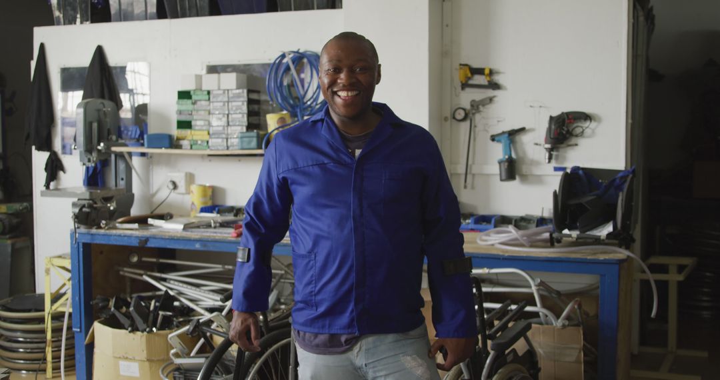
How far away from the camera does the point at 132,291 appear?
4.30 meters

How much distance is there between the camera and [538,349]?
299 cm

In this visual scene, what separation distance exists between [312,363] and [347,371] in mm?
90

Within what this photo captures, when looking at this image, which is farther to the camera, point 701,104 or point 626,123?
point 701,104

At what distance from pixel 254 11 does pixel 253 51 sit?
29 cm

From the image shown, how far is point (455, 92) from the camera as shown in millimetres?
4129

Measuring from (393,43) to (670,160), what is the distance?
11.7ft

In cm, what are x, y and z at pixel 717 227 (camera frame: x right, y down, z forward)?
(266, 28, 512)

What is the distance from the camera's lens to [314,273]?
5.77ft

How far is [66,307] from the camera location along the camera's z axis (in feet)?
13.2

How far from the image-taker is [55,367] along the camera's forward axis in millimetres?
4070

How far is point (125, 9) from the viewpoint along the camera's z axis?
15.7 feet

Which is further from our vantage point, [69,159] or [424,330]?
[69,159]

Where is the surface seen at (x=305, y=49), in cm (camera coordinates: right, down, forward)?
(-34, -88, 434)

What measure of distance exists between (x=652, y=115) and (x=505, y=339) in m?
4.59

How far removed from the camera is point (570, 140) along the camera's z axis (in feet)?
12.8

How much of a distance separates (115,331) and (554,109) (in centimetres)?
265

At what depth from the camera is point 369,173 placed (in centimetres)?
174

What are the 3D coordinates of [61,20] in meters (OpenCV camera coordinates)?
(-2.14, -1.21, 4.94)

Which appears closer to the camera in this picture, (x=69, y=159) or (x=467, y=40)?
(x=467, y=40)

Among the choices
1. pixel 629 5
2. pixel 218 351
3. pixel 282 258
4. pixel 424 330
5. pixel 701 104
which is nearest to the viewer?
pixel 424 330

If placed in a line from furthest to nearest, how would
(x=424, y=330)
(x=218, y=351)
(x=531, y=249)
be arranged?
(x=531, y=249) → (x=218, y=351) → (x=424, y=330)

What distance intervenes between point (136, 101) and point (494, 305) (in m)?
2.82
